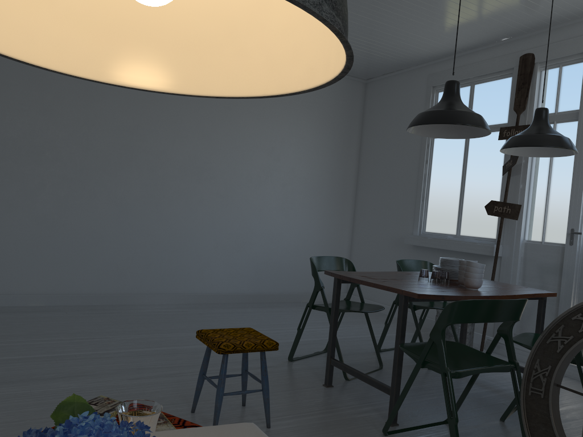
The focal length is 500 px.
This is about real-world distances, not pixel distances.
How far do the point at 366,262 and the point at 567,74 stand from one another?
3.83 meters

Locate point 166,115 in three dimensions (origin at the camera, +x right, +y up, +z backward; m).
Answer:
(-1.66, 1.49, -6.71)

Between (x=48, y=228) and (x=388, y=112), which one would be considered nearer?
(x=48, y=228)

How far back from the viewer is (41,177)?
6.01m

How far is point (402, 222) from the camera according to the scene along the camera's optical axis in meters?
7.39

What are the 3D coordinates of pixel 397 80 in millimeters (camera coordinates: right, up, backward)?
(1614, 2238, -7675)

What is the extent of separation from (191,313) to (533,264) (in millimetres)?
4091

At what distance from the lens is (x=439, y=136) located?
4.36 m

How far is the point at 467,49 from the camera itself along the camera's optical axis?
6474 mm

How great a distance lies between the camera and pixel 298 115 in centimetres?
774

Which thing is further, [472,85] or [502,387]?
[472,85]

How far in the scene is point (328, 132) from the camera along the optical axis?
8.03 metres

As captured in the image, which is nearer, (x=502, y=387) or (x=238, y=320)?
(x=502, y=387)

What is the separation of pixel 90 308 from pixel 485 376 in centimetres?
455

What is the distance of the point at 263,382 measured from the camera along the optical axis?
3.20 m

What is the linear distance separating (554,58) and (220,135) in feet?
13.9

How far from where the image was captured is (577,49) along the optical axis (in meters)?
5.27

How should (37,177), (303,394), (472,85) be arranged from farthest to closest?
(472,85)
(37,177)
(303,394)

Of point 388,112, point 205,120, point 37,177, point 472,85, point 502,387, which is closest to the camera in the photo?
point 502,387

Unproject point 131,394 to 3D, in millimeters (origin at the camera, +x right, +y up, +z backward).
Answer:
(-1129, -1177, -3569)

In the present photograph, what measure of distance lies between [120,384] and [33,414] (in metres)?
0.70

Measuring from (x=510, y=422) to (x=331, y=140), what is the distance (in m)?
5.32

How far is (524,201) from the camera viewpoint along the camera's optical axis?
5.71 m
